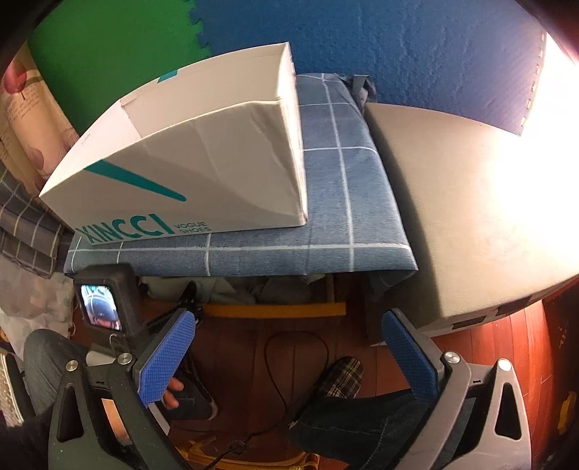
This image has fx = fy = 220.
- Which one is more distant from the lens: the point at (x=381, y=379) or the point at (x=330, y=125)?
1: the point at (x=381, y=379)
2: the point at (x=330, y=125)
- 1
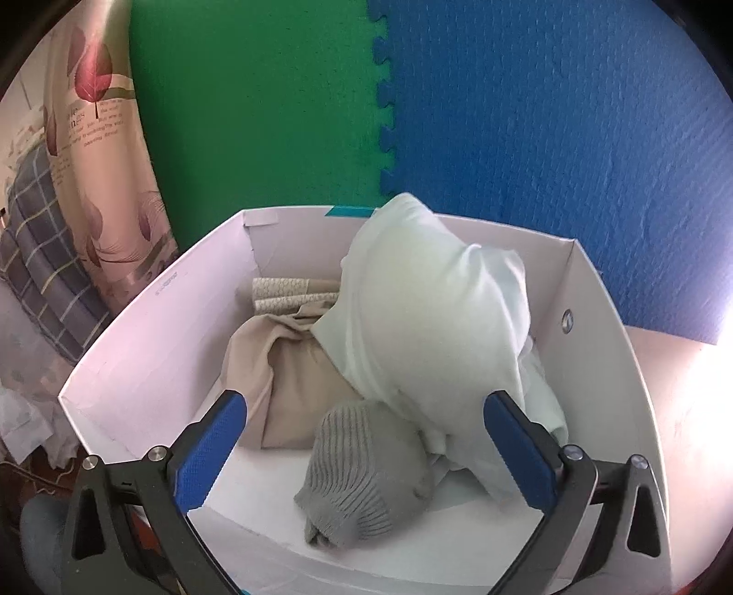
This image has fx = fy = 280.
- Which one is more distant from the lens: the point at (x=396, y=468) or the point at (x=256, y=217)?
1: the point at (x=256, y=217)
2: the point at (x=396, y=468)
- 1
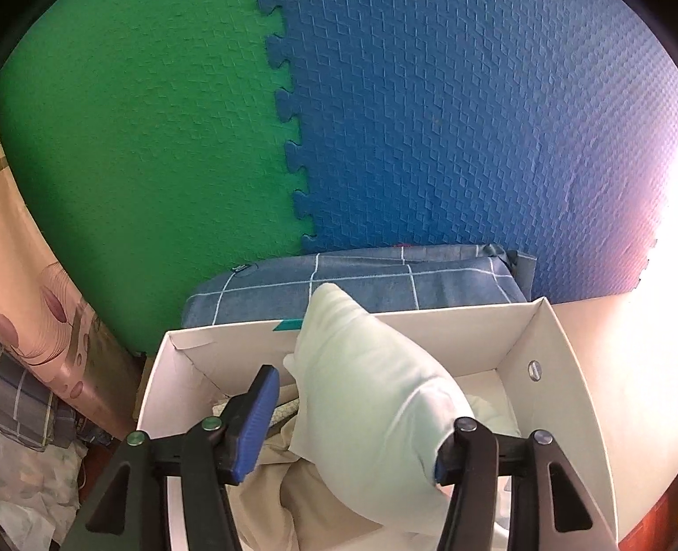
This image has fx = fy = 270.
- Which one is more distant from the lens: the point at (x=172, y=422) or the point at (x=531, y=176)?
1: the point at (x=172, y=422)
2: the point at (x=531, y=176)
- 2
